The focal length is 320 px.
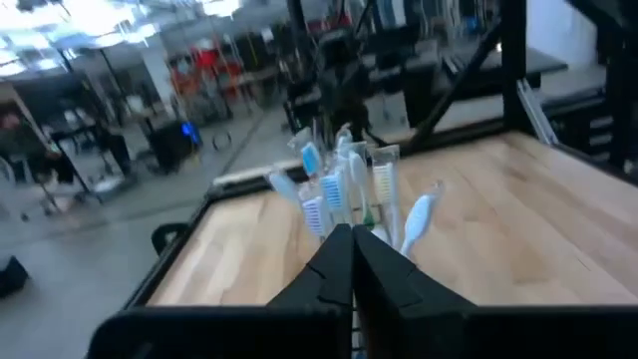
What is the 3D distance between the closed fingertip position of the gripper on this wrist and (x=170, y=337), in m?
0.079

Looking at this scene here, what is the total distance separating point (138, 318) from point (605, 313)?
0.051 metres

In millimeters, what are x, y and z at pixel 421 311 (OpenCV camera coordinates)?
(17, 22, 55)

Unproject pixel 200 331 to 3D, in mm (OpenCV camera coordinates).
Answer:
(-13, 16, 35)

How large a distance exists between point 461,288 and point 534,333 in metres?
0.421

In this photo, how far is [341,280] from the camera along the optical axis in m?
0.068

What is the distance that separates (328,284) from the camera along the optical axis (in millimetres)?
65

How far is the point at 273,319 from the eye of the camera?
35 mm

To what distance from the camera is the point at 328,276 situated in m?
0.069

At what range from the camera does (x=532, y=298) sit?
36.7 centimetres

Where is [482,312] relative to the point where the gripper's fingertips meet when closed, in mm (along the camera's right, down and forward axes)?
(8, -5, -74)

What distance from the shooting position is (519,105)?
676 millimetres

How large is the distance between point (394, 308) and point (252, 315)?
0.035m

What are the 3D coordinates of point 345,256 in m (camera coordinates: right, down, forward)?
(0.006, 0.018, 0.081)

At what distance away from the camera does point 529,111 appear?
66.7cm

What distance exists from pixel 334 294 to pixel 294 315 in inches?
1.10

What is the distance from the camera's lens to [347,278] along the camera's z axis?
7.0 centimetres

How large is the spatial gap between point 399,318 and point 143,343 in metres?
0.042

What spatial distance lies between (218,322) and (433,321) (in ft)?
0.099

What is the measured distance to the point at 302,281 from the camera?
67mm
